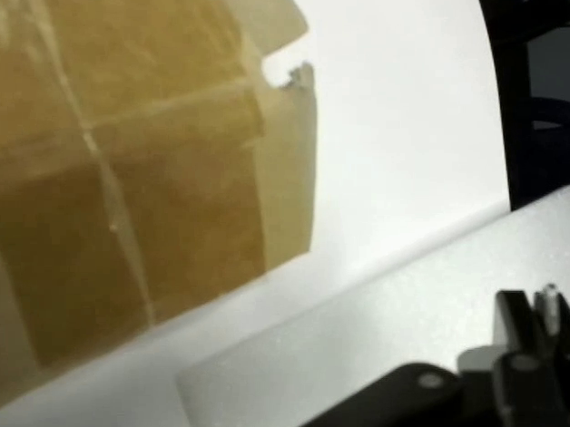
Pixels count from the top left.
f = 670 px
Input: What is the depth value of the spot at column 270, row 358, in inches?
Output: about 7.4 in
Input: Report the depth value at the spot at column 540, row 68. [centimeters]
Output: about 161.0 cm
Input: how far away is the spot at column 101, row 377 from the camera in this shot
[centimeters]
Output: about 16.7 cm
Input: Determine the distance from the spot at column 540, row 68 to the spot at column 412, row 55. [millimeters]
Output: about 1486 mm
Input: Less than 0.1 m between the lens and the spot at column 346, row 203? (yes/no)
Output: no
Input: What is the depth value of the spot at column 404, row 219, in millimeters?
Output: about 247 mm
